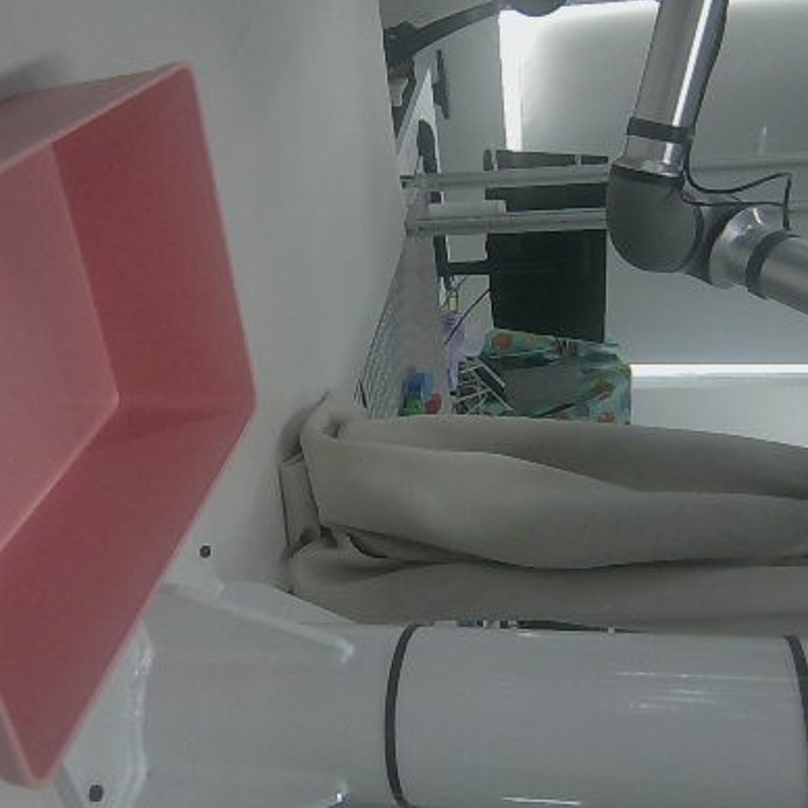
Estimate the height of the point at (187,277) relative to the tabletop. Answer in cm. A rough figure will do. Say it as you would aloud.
seven centimetres

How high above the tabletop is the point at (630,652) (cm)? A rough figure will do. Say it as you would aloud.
thirty-five centimetres

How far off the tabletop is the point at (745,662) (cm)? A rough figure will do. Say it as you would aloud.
forty-two centimetres

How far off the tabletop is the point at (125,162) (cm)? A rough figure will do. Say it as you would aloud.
five centimetres

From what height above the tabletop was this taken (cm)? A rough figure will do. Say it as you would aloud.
thirty-two centimetres

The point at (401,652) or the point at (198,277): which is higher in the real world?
the point at (401,652)

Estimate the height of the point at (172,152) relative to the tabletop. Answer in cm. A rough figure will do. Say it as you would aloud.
eight centimetres

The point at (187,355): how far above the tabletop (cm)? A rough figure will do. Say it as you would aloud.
six centimetres

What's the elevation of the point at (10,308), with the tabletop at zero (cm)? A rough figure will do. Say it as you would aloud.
zero centimetres

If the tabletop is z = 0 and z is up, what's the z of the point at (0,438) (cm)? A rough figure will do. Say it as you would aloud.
zero centimetres

